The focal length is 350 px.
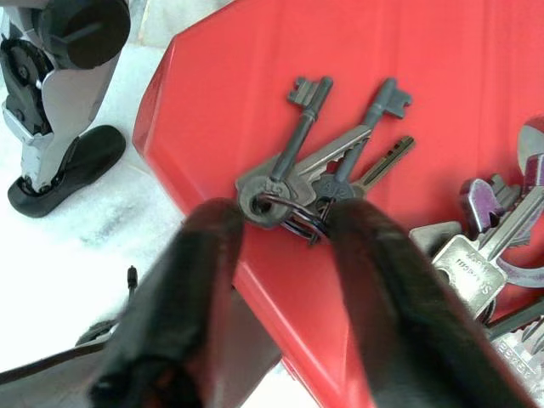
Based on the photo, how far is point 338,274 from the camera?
0.343 feet

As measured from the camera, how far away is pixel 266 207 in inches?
4.30

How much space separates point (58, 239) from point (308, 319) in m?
0.587

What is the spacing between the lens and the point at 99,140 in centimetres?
57.6

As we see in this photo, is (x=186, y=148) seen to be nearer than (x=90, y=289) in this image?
Yes

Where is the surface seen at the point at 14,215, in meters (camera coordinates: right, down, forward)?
(-0.430, 0.021, 0.573)

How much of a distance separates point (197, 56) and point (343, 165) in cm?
6.8

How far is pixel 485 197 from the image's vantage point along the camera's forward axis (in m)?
0.116

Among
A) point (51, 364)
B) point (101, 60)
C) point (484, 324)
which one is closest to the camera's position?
point (484, 324)

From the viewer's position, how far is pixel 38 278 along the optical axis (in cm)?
55.6

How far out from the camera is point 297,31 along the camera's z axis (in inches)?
5.26

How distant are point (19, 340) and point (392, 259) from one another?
661mm

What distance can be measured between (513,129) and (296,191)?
9.2 centimetres

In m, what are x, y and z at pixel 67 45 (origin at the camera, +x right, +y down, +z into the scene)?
(-0.178, -0.137, 0.299)

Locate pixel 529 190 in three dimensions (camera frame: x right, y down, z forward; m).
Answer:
(0.087, -0.004, 0.116)

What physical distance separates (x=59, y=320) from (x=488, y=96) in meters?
0.630

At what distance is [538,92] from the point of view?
0.138m

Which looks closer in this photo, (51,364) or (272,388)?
(51,364)

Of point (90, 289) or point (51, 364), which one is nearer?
point (51, 364)

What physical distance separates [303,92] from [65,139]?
39.7 centimetres

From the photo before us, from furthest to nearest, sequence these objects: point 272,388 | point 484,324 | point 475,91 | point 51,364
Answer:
point 272,388 > point 51,364 > point 475,91 > point 484,324

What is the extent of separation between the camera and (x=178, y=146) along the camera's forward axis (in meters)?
0.122

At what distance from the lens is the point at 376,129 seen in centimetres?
12.9
